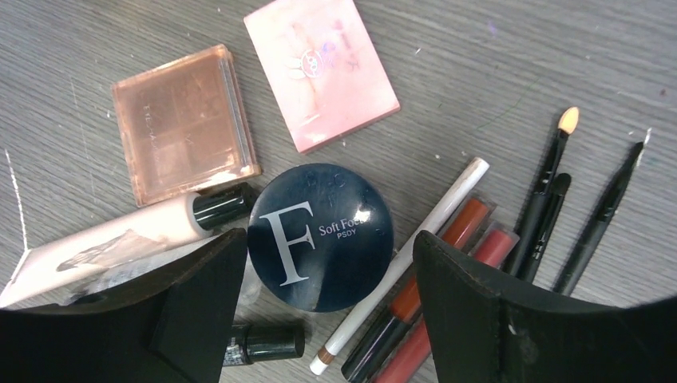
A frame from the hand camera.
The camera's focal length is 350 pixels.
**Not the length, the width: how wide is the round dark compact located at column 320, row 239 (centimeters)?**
I'd say 6.1 cm.

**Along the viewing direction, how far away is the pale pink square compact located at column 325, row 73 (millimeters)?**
I'd estimate 160 mm.

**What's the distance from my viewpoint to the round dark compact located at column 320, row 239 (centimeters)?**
Looks like 14.1 cm.

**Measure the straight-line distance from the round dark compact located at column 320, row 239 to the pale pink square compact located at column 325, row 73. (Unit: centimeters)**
Approximately 7.7 cm.

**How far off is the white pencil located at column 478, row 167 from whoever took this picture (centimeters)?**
It's roughly 15.3 cm from the lens.

